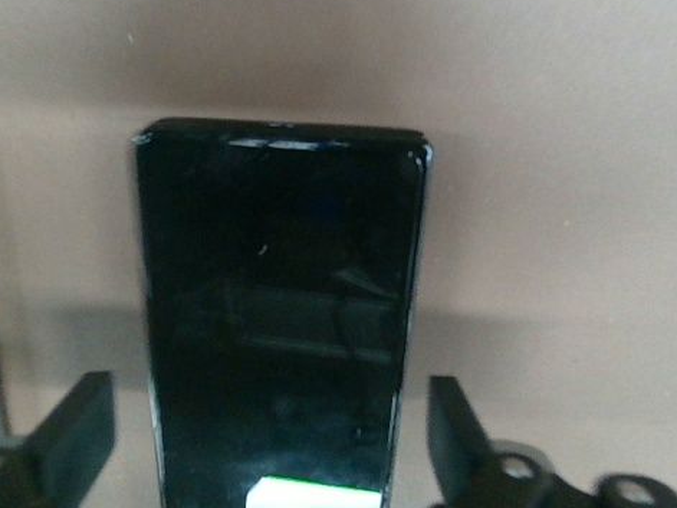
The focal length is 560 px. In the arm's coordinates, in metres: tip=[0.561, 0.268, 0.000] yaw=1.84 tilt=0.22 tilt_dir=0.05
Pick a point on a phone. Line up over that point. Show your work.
Phone: pixel (279, 301)
Going straight down, the gripper lands at: (277, 390)
Gap right in the image ~ 0.003 m
Gap up in the image ~ 0.038 m
Image right, in the arm's axes = (cos(yaw), sin(yaw)) = (cos(1.84), sin(1.84)) = (-0.266, 0.964)
Image up, in the arm's axes = (-sin(yaw), cos(yaw)) = (-0.964, -0.266)
Move = gap right * image right + gap up * image up = 0.003 * (-0.266, 0.964) + 0.038 * (-0.964, -0.266) = (-0.037, -0.007) m
Goal = tip + move = (0.561, 0.268) + (-0.037, -0.007) = (0.524, 0.261) m
Distance to move = sqrt((-0.037)**2 + (-0.007)**2) = 0.038 m
Lined up already (within 0.02 m)? 0.038 >= 0.02, so no
